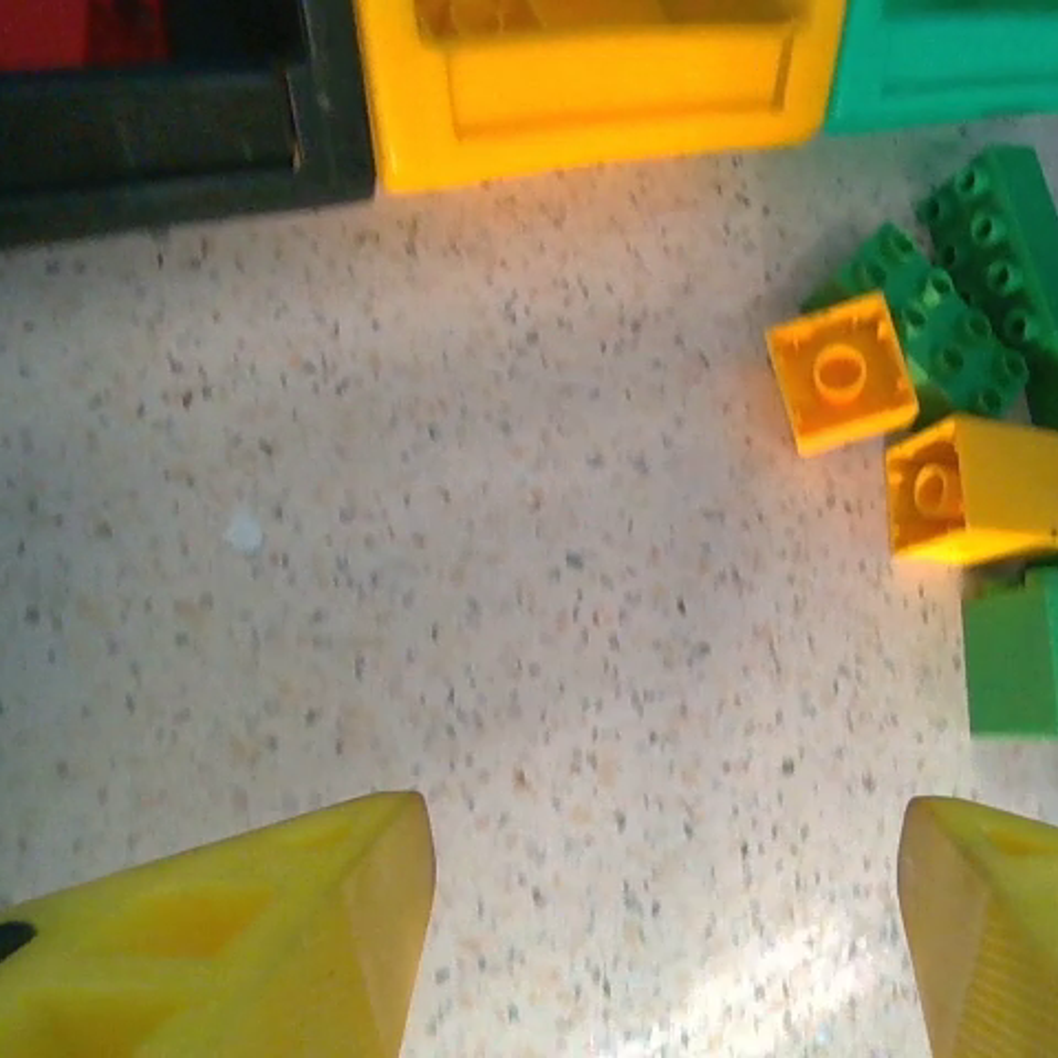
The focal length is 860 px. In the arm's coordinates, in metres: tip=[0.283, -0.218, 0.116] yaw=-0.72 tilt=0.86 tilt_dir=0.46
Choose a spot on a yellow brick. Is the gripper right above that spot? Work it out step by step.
Yellow brick: pixel (977, 486)
Where the gripper would land: (472, 817)
Offset right in the image: about 0.116 m
Offset up in the image: about 0.082 m
Image right, in the arm's axes = (cos(yaw), sin(yaw)) = (cos(-0.72), sin(-0.72)) = (0.752, -0.659)
Image up, in the arm's axes = (-sin(yaw), cos(yaw)) = (0.659, 0.752)
Move = offset right * image right + offset up * image up = 0.116 * (0.752, -0.659) + 0.082 * (0.659, 0.752) = (0.141, -0.015) m
Goal = tip + move = (0.283, -0.218) + (0.141, -0.015) = (0.424, -0.233) m
Length of the move = sqrt(0.141^2 + (-0.015)^2) = 0.142 m
Lined up (within 0.02 m)? 0.142 >= 0.02, so no
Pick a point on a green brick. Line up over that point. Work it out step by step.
Green brick: pixel (1052, 644)
Where the gripper would land: (472, 817)
Offset right in the image: about 0.137 m
Offset up in the image: about 0.043 m
Image right, in the arm's axes = (cos(yaw), sin(yaw)) = (cos(-0.72), sin(-0.72)) = (0.752, -0.659)
Image up, in the arm's axes = (-sin(yaw), cos(yaw)) = (0.659, 0.752)
Move = offset right * image right + offset up * image up = 0.137 * (0.752, -0.659) + 0.043 * (0.659, 0.752) = (0.131, -0.058) m
Goal = tip + move = (0.283, -0.218) + (0.131, -0.058) = (0.414, -0.276) m
Length of the move = sqrt(0.131^2 + (-0.058)^2) = 0.143 m
Lined up already (within 0.02 m)? 0.143 >= 0.02, so no
